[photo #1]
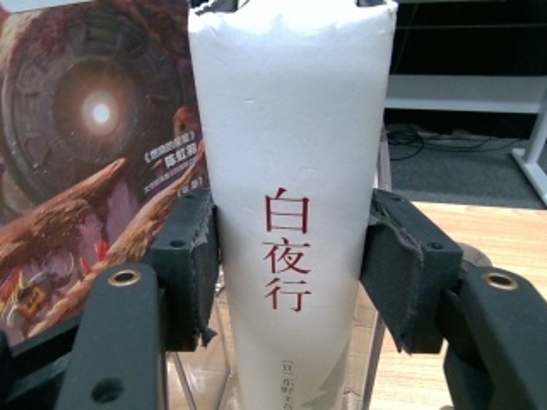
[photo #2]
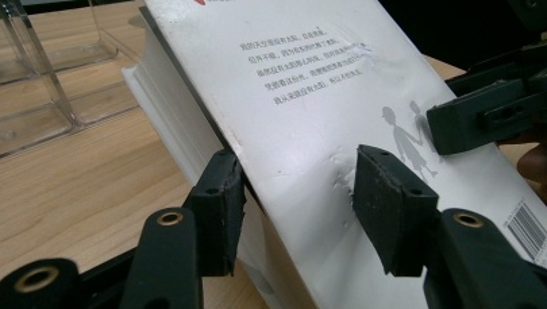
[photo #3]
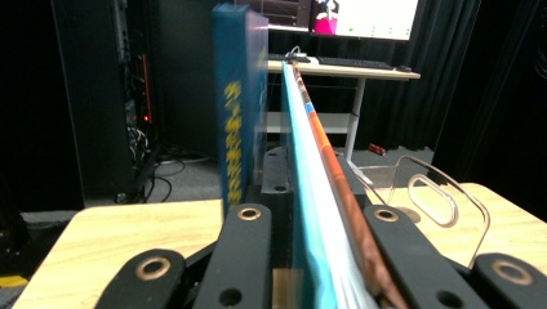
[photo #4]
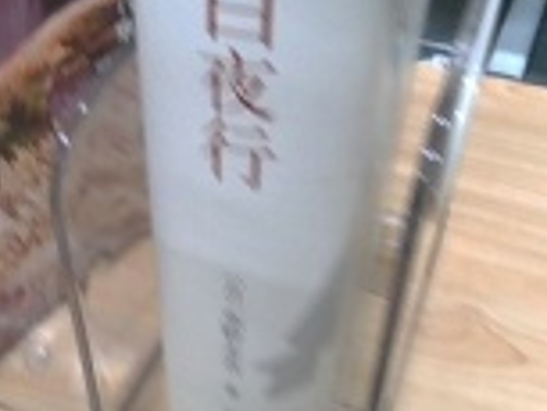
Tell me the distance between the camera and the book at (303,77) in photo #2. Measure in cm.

Approximately 12.2 cm.

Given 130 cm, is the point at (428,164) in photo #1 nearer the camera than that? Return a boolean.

false

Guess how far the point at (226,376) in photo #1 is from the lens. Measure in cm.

23.6 cm from the camera.

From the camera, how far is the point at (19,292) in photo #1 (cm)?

The depth is 15.7 cm.

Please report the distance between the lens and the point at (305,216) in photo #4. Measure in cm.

Roughly 13.3 cm from the viewpoint.

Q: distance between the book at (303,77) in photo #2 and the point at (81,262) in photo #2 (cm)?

approx 14.9 cm

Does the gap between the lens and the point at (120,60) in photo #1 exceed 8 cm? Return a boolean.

true

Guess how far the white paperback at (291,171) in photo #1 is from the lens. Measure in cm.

Roughly 7.5 cm from the viewpoint.

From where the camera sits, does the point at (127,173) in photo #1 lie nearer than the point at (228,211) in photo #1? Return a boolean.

false

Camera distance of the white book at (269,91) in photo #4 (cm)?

I'd say 11.6 cm.

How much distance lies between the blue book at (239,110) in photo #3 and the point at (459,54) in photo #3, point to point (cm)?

About 266.2 cm, straight-line.

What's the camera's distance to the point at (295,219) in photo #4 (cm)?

About 13.3 cm from the camera.

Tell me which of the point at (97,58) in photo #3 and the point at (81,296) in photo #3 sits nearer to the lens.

Closer: the point at (81,296) in photo #3

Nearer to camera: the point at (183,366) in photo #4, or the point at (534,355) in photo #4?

The closer one is the point at (183,366) in photo #4.

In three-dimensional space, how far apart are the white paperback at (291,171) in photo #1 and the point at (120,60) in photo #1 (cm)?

~14.6 cm

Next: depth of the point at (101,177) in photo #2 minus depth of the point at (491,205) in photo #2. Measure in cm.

5.7 cm more distance.

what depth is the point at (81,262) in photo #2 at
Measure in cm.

It's 15.5 cm away.

